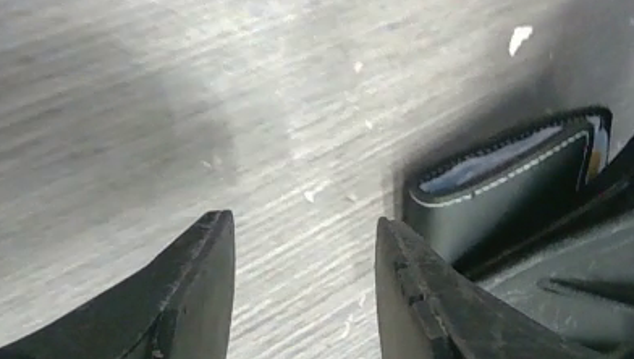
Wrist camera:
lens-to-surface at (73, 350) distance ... 8cm
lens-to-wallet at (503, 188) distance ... 22cm
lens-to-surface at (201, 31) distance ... 15cm
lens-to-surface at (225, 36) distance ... 15cm
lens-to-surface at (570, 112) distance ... 23cm
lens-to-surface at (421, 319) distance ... 9cm
